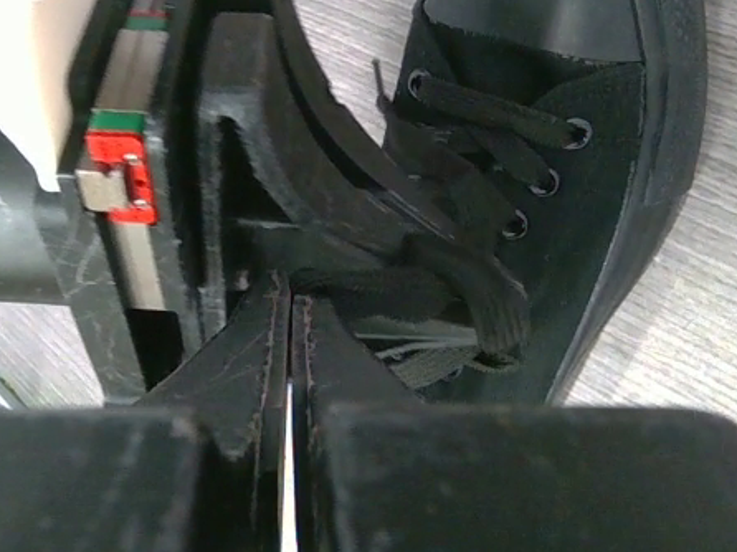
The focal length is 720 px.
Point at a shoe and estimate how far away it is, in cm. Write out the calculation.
Position in the image: (552, 70)
Opposite edges: (390, 126), (703, 126)
Size in pixels = 703 - 390 = 313 px
True size: about 8.7 cm
Distance = focal length * true size / size in pixels = 720 * 8.7 / 313 = 20.0 cm
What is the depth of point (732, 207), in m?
0.209
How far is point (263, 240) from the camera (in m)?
0.144
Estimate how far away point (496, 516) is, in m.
0.031
